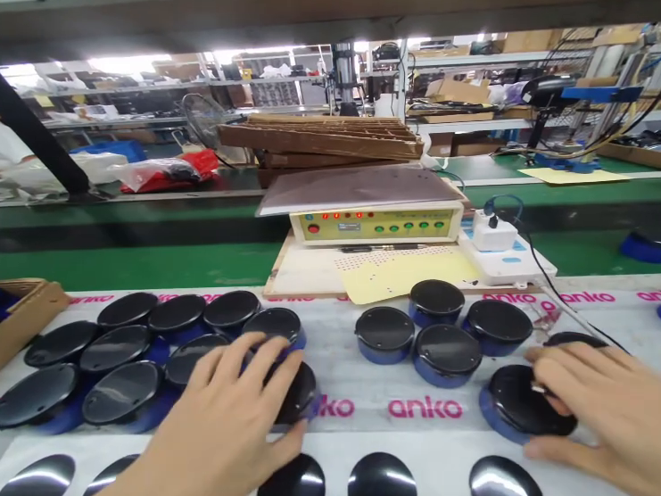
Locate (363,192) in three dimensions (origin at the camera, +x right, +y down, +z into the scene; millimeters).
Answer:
(54, -121, 439)

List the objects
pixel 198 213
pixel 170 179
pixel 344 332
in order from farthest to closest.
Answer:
pixel 198 213 → pixel 170 179 → pixel 344 332

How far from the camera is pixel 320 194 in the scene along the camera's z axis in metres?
0.454

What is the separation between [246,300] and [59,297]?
287 mm

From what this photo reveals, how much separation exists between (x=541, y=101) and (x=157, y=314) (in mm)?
1477

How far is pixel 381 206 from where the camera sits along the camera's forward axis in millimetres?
392

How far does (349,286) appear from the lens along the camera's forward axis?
0.388 m

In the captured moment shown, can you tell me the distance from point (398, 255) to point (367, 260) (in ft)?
0.166

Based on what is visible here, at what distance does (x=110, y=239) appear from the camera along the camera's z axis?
0.974 meters

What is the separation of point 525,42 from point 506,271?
2.060 meters

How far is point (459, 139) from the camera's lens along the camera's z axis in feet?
7.466

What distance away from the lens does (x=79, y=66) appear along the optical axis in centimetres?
368.7

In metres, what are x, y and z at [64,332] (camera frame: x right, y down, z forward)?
(-0.283, 0.117, 0.342)

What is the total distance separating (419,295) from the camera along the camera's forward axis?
322mm

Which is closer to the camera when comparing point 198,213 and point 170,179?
point 170,179

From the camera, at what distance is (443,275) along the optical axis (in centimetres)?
38.7

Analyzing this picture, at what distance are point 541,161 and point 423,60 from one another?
1.229 meters

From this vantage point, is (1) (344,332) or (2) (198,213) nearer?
(1) (344,332)

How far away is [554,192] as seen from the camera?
25.55 inches

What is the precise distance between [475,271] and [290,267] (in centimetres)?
27.1

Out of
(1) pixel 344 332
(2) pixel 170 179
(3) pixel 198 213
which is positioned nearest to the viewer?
(1) pixel 344 332

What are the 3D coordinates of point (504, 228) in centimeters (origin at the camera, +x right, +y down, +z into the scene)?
(23.0, -3.4, 34.8)

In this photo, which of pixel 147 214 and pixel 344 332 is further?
pixel 147 214
